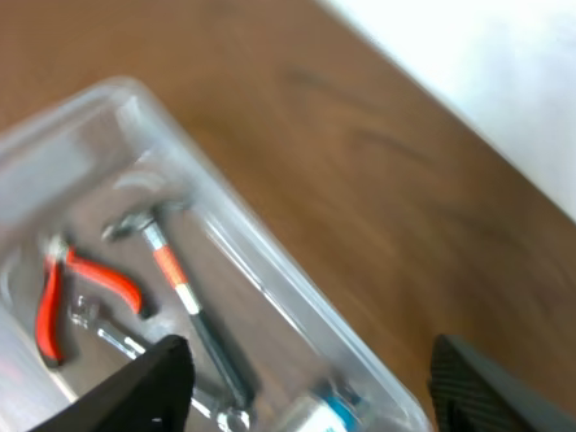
1. Rotate the picture 90 degrees clockwise: which edge, bottom or top, is the pliers at (61,258) now closer to?
Top.
2. Would turning the camera right reduce the error in centring the pliers at (61,258)?
No.
